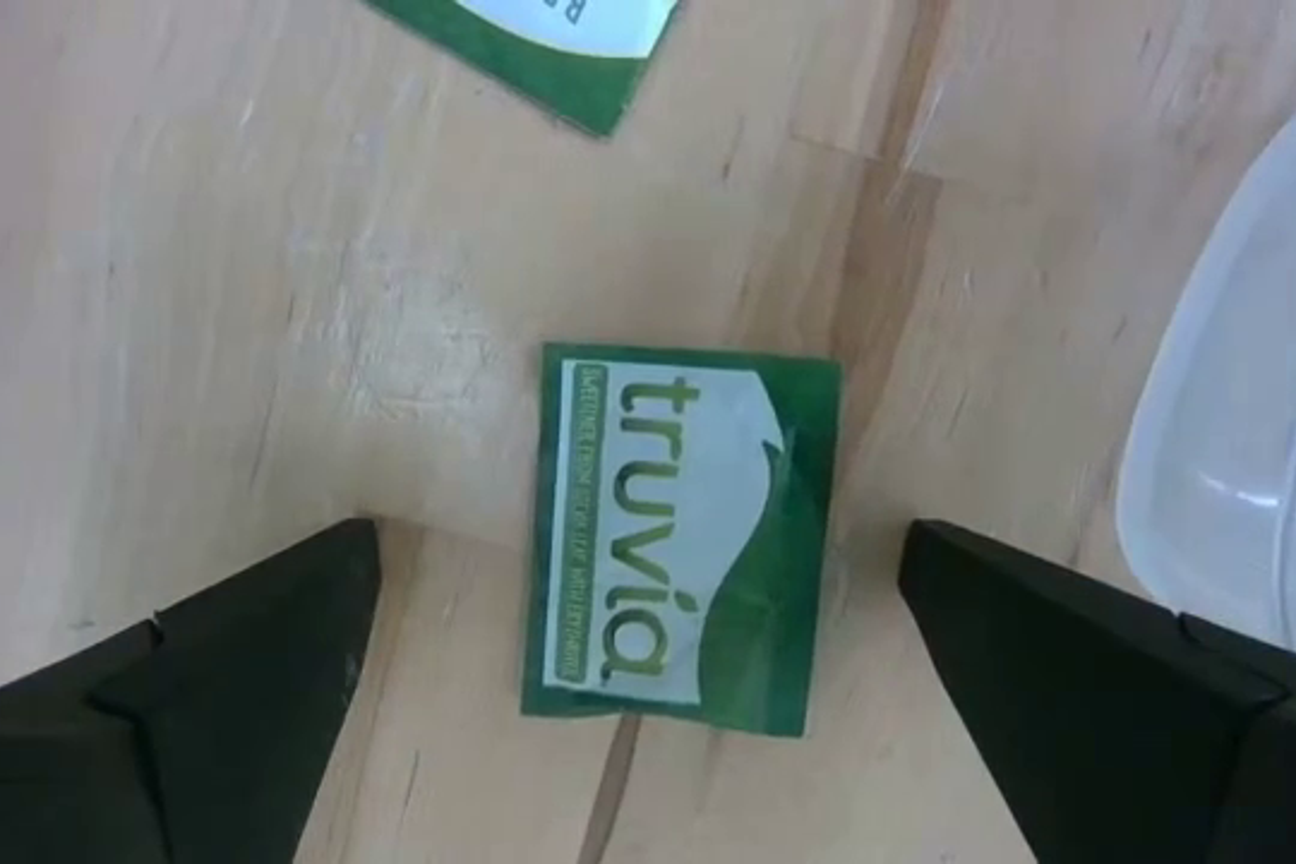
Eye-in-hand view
Do you have the green-and-white packet in sight? Yes or no?
Answer: Yes
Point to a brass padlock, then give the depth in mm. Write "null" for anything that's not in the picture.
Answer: null
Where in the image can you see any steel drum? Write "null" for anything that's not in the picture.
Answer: null
